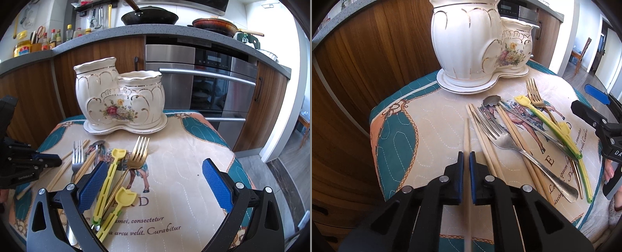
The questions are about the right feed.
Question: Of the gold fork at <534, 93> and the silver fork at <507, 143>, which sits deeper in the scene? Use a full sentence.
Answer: For the gold fork at <534, 93> versus the silver fork at <507, 143>, the deeper object is the gold fork.

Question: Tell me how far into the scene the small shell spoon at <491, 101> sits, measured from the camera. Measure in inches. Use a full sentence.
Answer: The distance from the camera to the small shell spoon at <491, 101> is 6.7 in.

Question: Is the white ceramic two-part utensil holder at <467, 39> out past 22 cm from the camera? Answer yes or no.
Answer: No

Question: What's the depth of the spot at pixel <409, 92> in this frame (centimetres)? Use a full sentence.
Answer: From the viewpoint of this photo, the spot at pixel <409, 92> is 19.1 cm away.

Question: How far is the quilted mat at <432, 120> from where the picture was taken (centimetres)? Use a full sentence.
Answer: The quilted mat at <432, 120> is at a depth of 15.7 cm.

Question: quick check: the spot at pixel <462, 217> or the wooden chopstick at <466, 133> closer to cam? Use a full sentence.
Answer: Of the spot at pixel <462, 217> and the wooden chopstick at <466, 133>, the lower depth value goes to the spot at pixel <462, 217>.

